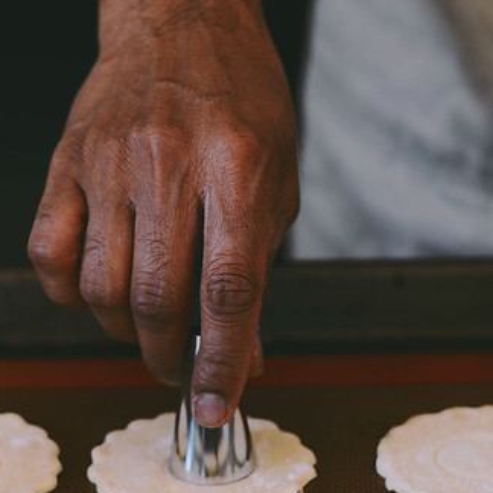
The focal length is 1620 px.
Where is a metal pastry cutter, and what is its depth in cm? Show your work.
Location: (209, 442)
Edge pixels: (190, 337), (221, 483)
Size in pixels = √((221 − 190)² + (483 − 337)²) = 149 px
Physical size ≈ 6.0 cm
Distance = focal length × physical size / size in pixels = 1620 × 6.0 / 149 = 65.2 cm
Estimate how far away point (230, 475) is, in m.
0.653
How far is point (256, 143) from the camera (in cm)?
62.1
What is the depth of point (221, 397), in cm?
61.5
